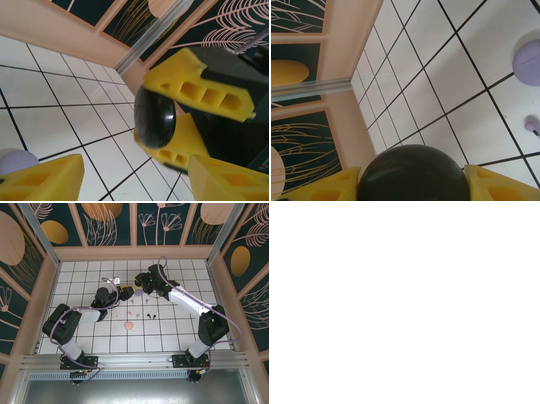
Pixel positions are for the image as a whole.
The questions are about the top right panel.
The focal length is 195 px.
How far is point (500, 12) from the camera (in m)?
0.237
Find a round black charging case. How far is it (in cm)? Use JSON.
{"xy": [414, 185], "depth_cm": 7.5}
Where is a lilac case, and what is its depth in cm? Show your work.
Position in the image: (539, 62)
Edge pixels: (539, 39), (539, 86)
Span in pixels = 86 - 39 = 47 px
Real span ~ 4.8 cm
Depth = focal length * real span / span in pixels = 195 * 4.8 / 47 = 19.9 cm
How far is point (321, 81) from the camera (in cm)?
73.3
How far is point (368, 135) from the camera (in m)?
0.704
